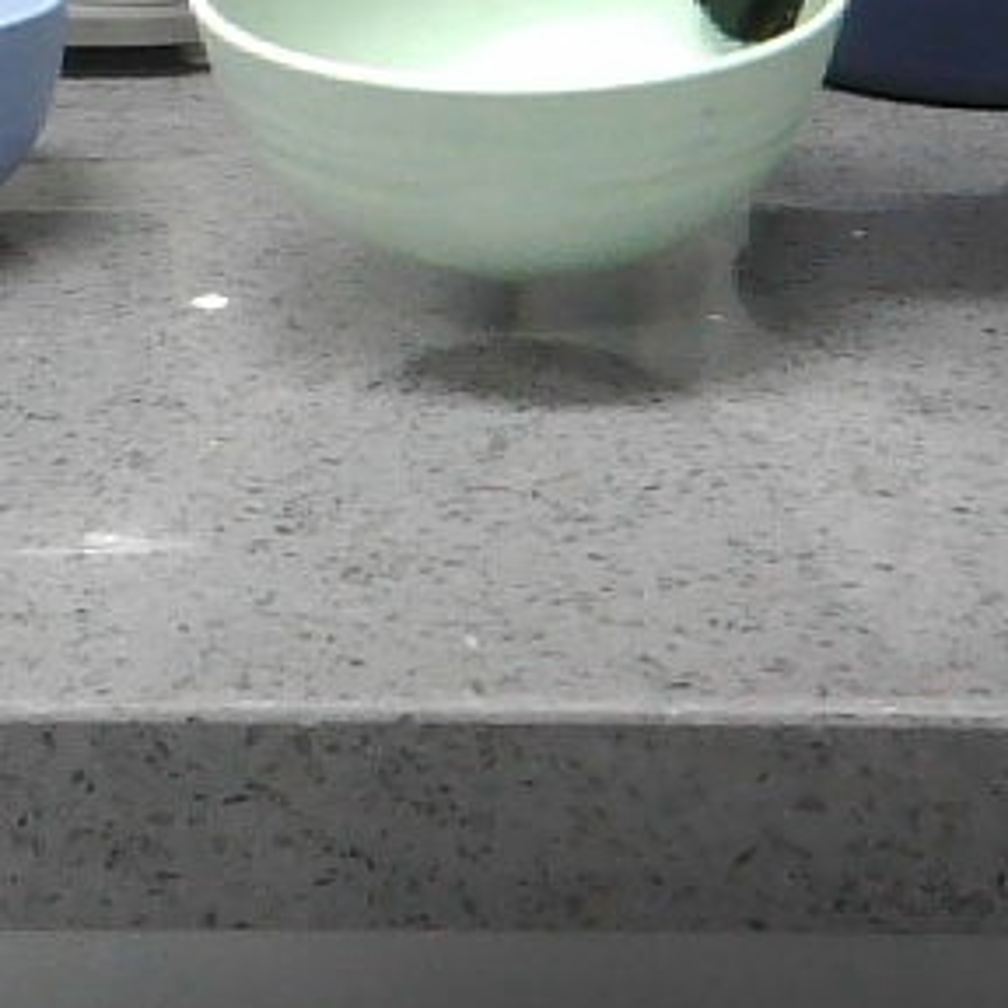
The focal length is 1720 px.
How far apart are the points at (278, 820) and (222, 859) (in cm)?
1.1
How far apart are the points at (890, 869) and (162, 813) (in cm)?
10.7
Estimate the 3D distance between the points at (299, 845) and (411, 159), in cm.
12.4
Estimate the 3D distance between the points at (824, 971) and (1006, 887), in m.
0.04
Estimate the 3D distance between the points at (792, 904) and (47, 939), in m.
0.12
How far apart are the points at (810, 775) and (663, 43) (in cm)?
21.8
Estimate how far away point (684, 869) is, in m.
0.25
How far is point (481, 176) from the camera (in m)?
0.31
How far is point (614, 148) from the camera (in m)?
0.31
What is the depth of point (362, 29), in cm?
41.0
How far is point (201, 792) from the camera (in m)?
0.25
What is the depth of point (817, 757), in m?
0.24
